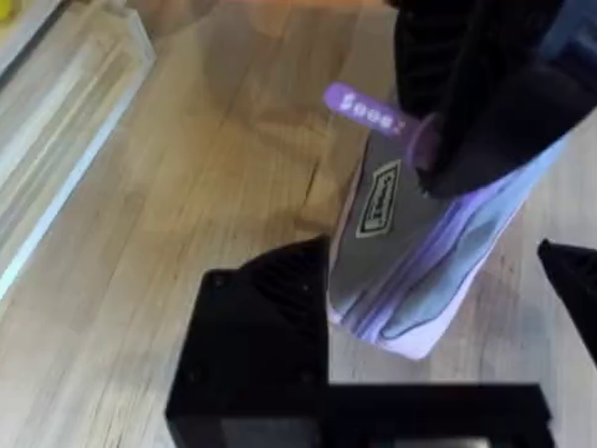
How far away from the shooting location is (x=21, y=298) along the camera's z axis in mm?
259

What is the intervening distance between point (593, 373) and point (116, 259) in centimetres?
27.9

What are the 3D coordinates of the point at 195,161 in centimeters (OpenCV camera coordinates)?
(-6.4, -3.9, 29.0)

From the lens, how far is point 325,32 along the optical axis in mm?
328

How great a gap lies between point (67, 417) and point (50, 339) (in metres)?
0.042

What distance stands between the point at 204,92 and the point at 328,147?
91mm

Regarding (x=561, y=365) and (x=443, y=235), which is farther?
(x=561, y=365)

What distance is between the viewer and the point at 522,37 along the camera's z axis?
9.3 centimetres

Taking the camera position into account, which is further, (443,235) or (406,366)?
(406,366)

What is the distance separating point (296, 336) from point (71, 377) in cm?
15.7

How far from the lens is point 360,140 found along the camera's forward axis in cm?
29.6

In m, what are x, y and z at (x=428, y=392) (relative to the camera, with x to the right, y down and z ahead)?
(0.034, 0.045, 0.117)

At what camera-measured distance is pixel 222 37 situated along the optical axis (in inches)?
12.77

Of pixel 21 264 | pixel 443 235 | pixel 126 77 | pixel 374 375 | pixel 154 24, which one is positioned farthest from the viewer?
pixel 154 24

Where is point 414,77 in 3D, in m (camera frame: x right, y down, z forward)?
(0.039, -0.049, 0.150)

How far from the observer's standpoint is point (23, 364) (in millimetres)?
247

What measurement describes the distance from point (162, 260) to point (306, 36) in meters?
0.186

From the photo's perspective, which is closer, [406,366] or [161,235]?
[406,366]

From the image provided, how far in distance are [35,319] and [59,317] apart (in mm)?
12

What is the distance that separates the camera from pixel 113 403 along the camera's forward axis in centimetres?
23.9

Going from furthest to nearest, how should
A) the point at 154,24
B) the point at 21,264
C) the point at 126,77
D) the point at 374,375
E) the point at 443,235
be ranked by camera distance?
1. the point at 154,24
2. the point at 126,77
3. the point at 21,264
4. the point at 374,375
5. the point at 443,235

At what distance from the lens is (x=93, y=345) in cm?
25.0

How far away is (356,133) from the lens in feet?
0.979
